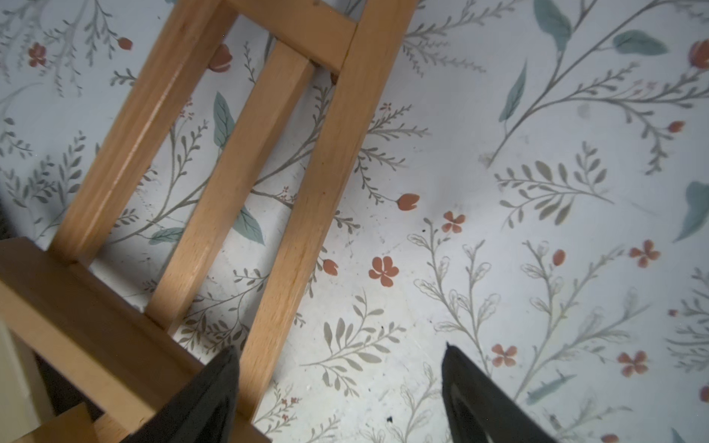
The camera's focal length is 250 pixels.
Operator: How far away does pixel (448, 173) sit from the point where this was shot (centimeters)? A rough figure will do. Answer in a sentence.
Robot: Relative to the camera, pixel (448, 173) sits at a depth of 14 cm.
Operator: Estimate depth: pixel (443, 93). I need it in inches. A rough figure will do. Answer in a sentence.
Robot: Pixel (443, 93) has a depth from the camera of 5 in.
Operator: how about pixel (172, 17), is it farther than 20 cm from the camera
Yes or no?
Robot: No.
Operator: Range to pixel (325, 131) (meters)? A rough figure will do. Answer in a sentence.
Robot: Looking through the camera, pixel (325, 131) is about 0.12 m away.
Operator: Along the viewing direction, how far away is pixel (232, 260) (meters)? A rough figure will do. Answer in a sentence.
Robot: The distance from the camera to pixel (232, 260) is 0.16 m.
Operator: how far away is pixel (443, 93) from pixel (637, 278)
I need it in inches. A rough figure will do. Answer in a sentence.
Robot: Going straight from pixel (637, 278) to pixel (443, 93) covers 5 in.
